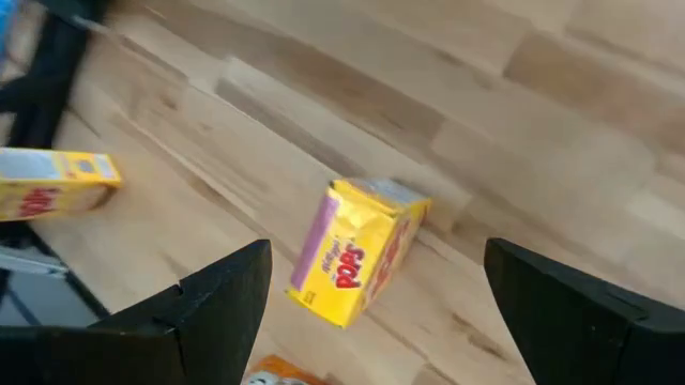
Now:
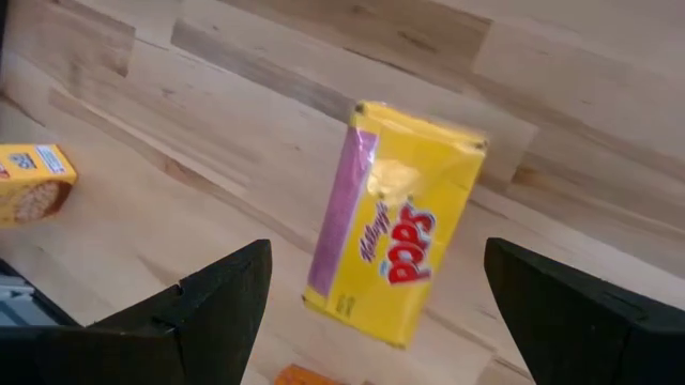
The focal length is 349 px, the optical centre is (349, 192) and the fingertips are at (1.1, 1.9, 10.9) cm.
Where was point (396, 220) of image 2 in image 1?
[343, 251]
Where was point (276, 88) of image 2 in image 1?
[288, 138]
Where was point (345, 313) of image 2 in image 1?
[309, 302]
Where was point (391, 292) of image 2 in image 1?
[336, 292]
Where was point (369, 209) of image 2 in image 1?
[329, 243]
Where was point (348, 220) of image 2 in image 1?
[317, 247]
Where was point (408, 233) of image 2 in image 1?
[349, 259]
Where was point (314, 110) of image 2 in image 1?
[312, 158]
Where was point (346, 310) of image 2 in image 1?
[309, 300]
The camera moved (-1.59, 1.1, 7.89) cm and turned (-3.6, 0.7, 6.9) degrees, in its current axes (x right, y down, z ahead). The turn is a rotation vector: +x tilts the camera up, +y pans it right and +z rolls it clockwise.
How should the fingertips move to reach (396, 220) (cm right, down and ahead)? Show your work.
Same point in image 1: (343, 251)
Lens distortion: small
Corrected for the turn = (343, 251) rotated by (3.6, -0.7, -6.9) degrees = (345, 229)
Disparity in x = 345 - 396 = -51 px
Pixels from centre = 345 - 349 = -4 px
Depth = (focal length · move right - pixels from centre · move ahead) / disparity = (349 · (-1.59) - (-4) · 7.89) / (-51) = (-554.91 - (-31.56)) / (-51) = -523.35 / (-51) = 10.3 cm
Right of the camera = (x - centre x) · depth / focal length = (396 - 349) · 10.3 / 349 = 1.4 cm
Down from the camera = (y - centre y) · depth / focal length = (220 - 192) · 10.3 / 349 = 0.8 cm
From the fingertips = (right, down, depth) - fingertips = (1.4, 0.8, 10.3) - (1.1, 1.9, 10.9) = (0.3, -1.1, -0.6) cm
If I closed now, would that point be between the fingertips? maybe
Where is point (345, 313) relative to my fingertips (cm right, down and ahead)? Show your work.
Same point in image 1: (309, 302)
Lens distortion: small
Corrected for the turn = (309, 302) rotated by (3.6, -0.7, -6.9) degrees = (317, 283)
Disparity in y = 283 - 313 = -30 px
Pixels from centre = 283 - 192 = 91 px
Depth = (focal length · move down - pixels from centre · move ahead) / disparity = (349 · 1.1 - 91 · 7.89) / (-30) = (383.9 - 717.99) / (-30) = -334.09 / (-30) = 11.1 cm
Right of the camera = (x - centre x) · depth / focal length = (345 - 349) · 11.1 / 349 = -0.1 cm
Down from the camera = (y - centre y) · depth / focal length = (313 - 192) · 11.1 / 349 = 3.8 cm
From the fingertips = (right, down, depth) - fingertips = (-0.1, 3.8, 11.1) - (1.1, 1.9, 10.9) = (-1.2, 1.9, 0.2) cm
If I closed now, would that point be between the fingertips? no
